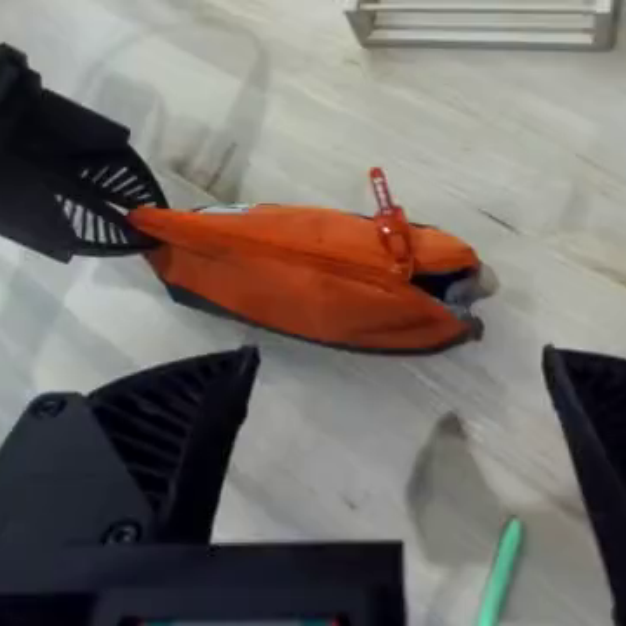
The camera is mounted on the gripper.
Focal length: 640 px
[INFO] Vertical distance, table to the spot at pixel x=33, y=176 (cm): 13.6
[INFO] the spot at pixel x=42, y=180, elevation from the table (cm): 13.3
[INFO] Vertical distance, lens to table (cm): 41.2
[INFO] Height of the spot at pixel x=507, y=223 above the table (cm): 0.0
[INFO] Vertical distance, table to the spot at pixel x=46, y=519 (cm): 33.3
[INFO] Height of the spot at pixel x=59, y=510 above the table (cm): 33.2
